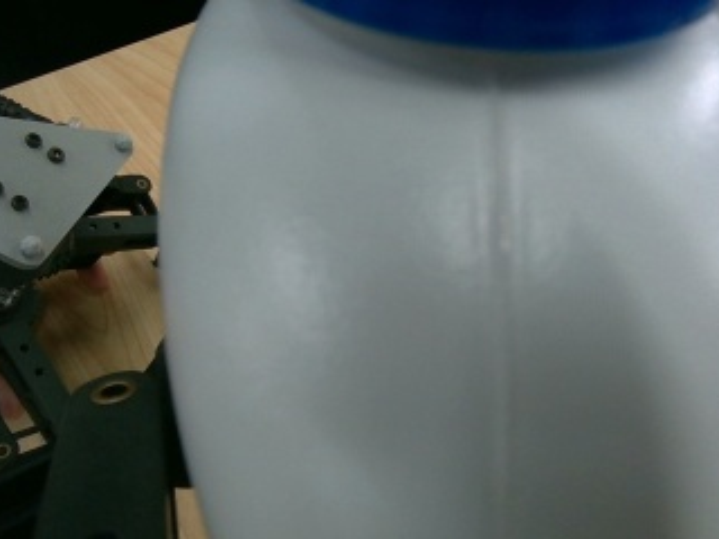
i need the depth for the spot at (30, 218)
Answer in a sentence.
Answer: The depth is 139 mm.
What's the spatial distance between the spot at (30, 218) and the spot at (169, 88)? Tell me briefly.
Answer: approx 274 mm
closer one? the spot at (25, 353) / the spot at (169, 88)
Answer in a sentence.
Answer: The spot at (25, 353) is nearer the lens.
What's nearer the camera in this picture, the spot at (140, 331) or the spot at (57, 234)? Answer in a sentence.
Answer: The spot at (57, 234) is the nearer one.
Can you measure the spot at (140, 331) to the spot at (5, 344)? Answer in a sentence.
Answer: That's roughly 86 mm.
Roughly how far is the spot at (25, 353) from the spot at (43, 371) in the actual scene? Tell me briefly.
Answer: Roughly 9 mm.
